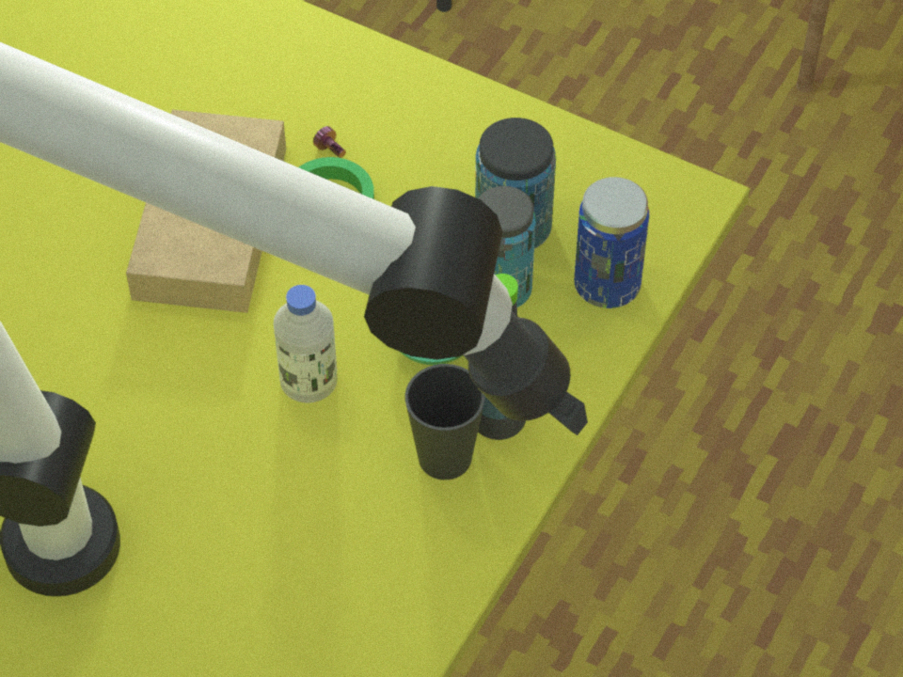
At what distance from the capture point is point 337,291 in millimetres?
2369

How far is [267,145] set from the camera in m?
2.426

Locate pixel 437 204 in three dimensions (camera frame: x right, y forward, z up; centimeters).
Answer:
(-1.0, 161.0, 10.1)

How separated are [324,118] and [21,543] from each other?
660 mm

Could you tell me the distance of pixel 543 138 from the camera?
2311 millimetres

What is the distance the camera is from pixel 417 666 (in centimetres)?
210.1

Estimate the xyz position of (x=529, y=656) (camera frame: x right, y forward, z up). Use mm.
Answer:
(114, 3145, -469)

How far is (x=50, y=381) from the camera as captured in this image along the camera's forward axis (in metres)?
2.299

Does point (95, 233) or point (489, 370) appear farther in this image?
point (95, 233)

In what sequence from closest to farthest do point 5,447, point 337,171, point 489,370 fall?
1. point 489,370
2. point 5,447
3. point 337,171

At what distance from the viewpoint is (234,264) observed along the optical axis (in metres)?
2.327

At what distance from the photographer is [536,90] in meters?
3.794

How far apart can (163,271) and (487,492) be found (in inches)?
17.08

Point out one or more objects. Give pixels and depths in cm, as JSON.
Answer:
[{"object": "bolt", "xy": [328, 141], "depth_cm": 247.0}, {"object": "bottle", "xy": [305, 346], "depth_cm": 219.8}]

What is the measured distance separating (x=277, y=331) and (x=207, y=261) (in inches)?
6.66

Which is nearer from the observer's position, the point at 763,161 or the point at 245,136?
the point at 245,136

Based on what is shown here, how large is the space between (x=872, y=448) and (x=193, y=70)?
1349 mm

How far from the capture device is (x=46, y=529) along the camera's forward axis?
208.3 cm
